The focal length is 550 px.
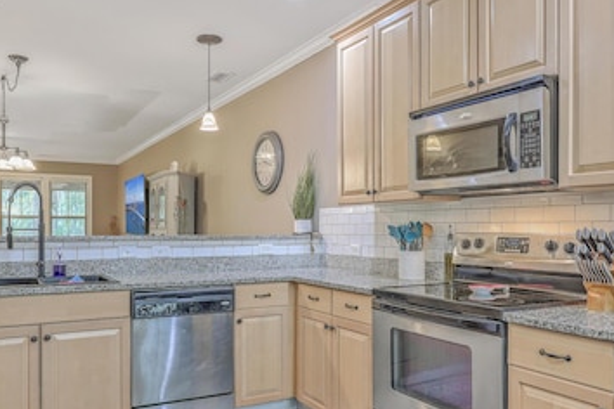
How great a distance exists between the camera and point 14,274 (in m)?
2.99

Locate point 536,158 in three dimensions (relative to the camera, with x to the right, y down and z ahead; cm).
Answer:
(90, -18, 225)

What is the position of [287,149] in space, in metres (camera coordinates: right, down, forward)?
(-0.18, -0.45, 4.56)

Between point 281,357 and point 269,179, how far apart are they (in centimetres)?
184

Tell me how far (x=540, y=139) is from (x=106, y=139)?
7312 millimetres

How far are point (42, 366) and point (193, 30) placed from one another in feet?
8.18

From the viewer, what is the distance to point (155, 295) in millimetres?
2947

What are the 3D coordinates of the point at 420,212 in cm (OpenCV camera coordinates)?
(67, 5, 333)

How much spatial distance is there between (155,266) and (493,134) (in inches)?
86.1

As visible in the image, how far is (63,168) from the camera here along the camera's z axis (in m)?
10.1

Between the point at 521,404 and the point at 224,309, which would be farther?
the point at 224,309

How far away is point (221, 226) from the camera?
19.0ft

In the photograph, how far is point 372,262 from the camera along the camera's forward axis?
11.9 ft

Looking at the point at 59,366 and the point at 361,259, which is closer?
the point at 59,366

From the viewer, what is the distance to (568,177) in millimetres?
2194

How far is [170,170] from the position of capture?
6.93 meters

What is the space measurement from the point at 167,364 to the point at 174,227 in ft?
11.8

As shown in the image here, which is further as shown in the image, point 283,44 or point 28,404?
point 283,44

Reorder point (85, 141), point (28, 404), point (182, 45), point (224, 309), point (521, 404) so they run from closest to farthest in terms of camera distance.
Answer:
point (521, 404), point (28, 404), point (224, 309), point (182, 45), point (85, 141)

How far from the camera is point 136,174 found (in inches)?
366

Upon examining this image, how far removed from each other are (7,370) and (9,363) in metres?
0.03

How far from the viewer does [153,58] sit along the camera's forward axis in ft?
14.8

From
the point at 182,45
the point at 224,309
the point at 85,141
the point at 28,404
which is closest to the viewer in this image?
the point at 28,404
